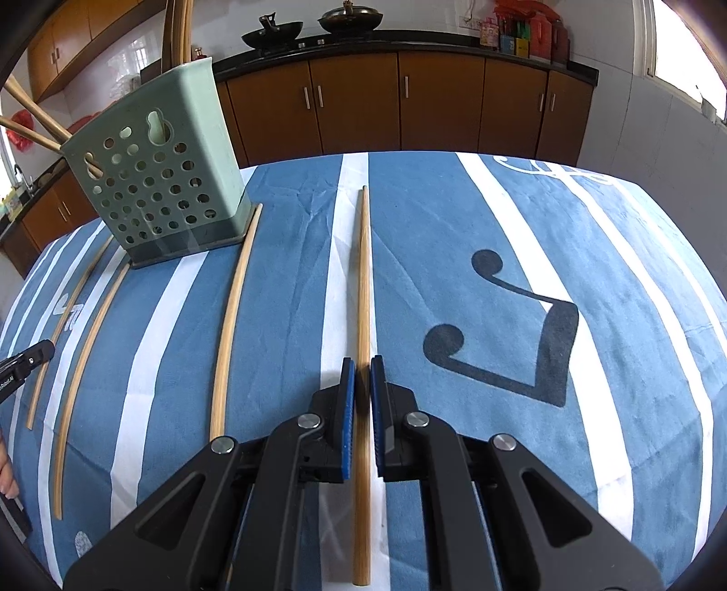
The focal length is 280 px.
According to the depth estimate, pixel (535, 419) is 10.3 centimetres from the camera.
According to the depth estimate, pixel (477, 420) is 10.7 centimetres from the camera.
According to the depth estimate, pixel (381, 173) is 24.9 centimetres from the camera.
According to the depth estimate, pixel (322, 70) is 87.1 centimetres from the camera.
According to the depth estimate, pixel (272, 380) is 12.7 centimetres from the camera.
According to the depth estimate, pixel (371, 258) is 17.6 centimetres from the camera.
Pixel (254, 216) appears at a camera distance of 21.0 centimetres.
